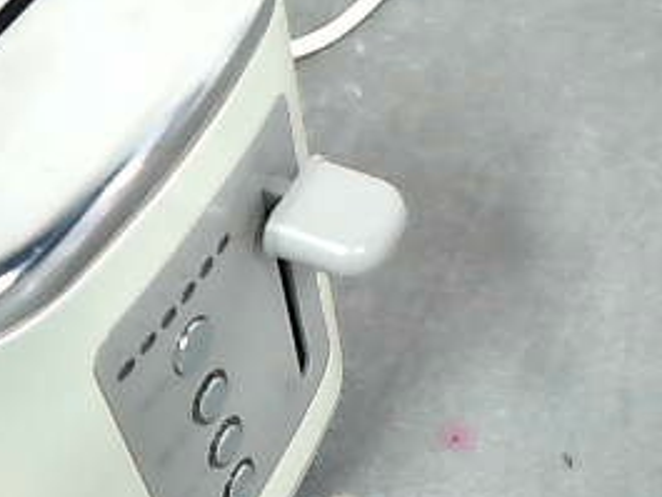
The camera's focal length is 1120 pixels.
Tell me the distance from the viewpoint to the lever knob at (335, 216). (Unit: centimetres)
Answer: 26.9 centimetres
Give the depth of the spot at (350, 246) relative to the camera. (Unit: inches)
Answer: 10.4 inches
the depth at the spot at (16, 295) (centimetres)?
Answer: 20.4 centimetres
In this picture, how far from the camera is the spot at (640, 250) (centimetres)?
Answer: 41.7 centimetres
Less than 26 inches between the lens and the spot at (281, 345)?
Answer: Yes
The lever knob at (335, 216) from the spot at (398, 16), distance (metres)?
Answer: 0.270 metres
